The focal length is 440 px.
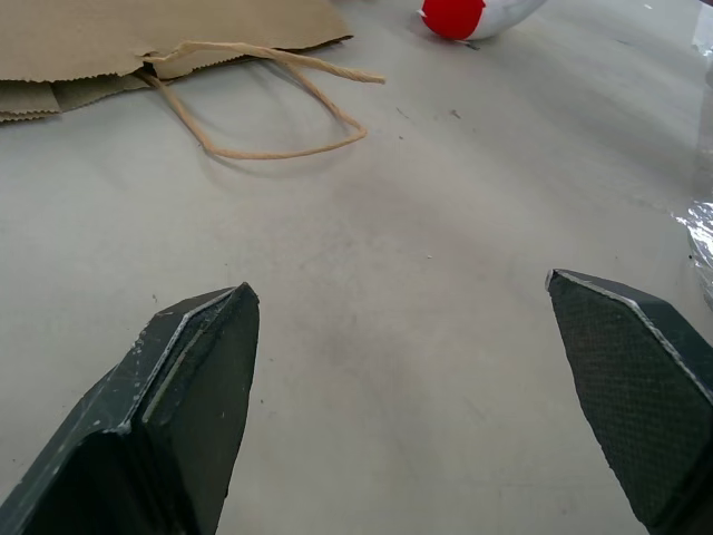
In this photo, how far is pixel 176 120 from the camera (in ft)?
0.628

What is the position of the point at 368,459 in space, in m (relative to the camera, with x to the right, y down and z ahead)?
(0.003, 0.054, 0.124)

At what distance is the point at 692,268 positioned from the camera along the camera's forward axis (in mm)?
225

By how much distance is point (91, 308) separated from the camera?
133mm

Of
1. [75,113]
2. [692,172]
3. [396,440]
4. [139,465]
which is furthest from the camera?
[692,172]

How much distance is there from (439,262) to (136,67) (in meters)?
0.160

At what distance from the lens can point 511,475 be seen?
127 mm

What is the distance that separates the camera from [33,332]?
0.408 feet

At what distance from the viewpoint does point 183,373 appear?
0.063 meters

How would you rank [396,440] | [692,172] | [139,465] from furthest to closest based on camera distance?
[692,172], [396,440], [139,465]

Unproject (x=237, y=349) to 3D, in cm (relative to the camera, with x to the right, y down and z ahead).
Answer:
(-2.2, 1.5, 8.3)

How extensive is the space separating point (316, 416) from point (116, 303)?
0.234 ft

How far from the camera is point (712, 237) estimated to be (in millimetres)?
246

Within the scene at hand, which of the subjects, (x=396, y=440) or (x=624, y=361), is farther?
(x=396, y=440)

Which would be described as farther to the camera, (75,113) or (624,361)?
(75,113)

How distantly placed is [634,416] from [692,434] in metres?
0.011

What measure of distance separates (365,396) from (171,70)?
176mm

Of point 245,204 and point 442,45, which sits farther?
point 442,45

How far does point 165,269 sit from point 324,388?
0.067 metres

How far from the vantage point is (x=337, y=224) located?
179 mm

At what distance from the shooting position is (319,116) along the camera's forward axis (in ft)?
0.719

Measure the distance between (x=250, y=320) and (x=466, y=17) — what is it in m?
0.283

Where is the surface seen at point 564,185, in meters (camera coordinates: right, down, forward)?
(0.115, -0.046, 0.241)
